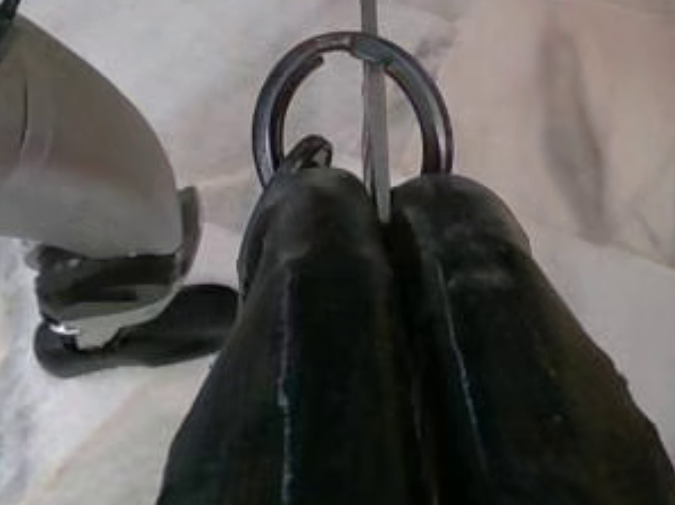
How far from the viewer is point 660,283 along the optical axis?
2.906 ft

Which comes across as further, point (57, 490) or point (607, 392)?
point (57, 490)

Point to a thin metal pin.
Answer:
(367, 28)

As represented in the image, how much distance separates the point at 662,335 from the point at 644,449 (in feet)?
2.828

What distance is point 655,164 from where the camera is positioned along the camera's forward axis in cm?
91.9

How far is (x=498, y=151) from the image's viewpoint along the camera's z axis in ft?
3.026

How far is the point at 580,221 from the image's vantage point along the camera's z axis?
901 millimetres

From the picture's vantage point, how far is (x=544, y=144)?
3.034 feet

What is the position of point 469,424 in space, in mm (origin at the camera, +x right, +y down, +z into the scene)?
(9, 11, 62)

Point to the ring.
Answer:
(305,89)

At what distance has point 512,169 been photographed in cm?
91.7

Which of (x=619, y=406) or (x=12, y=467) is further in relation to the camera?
(x=12, y=467)

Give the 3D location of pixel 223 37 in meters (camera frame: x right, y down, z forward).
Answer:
(-0.121, -0.231, 0.966)

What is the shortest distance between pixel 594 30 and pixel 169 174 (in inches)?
23.94

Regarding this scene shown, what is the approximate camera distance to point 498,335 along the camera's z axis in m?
0.066

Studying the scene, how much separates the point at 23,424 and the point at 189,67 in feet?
1.270

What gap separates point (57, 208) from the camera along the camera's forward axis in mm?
414

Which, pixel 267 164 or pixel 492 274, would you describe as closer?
pixel 492 274

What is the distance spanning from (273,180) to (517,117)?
85.2 centimetres
